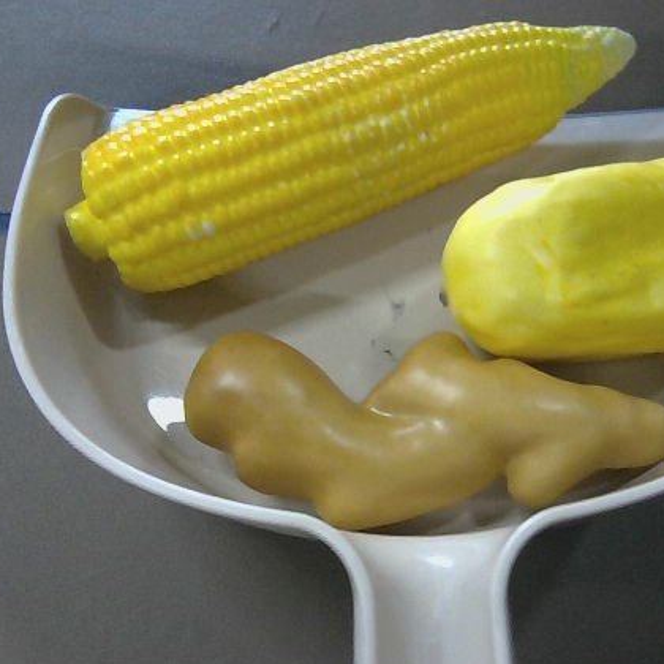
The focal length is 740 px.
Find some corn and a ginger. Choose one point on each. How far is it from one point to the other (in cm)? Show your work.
Corn: at (237, 174), depth ≈ 20.2 cm
Ginger: at (454, 422), depth ≈ 18.4 cm
Gap in the image plane ≈ 8.8 cm
Depth gap = 20.2 − 18.4 = 1.8 cm
Distance = √(gap in the image plane² + depth gap²) = √(8.8² + 1.8²) = 9.0 cm
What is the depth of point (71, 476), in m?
0.228
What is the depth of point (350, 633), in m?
0.224
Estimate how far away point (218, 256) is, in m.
0.211
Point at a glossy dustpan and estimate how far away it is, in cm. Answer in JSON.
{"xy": [106, 354], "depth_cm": 20.9}
